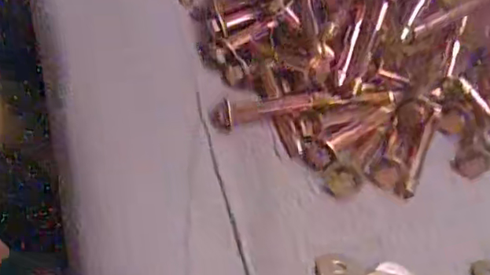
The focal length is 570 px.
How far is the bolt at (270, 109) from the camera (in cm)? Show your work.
Opposite edges: (211, 114), (341, 104)
Actual size ≈ 7.9 cm
Apparent size = sqrt((341 - 211)^2 + (114 - 104)^2) = 130 px
Depth = focal length * actual size / apparent size = 570 * 7.9 / 130 = 34.6 cm
